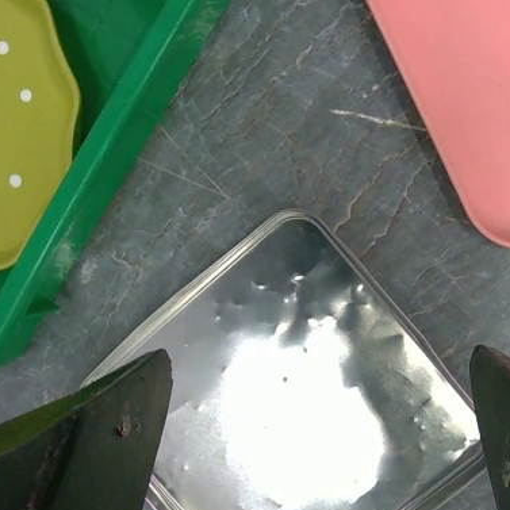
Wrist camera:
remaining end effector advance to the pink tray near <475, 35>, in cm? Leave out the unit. 20.4
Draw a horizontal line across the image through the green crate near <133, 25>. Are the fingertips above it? no
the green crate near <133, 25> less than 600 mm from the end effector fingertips yes
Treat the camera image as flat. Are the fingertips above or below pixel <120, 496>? above
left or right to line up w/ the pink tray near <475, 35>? right
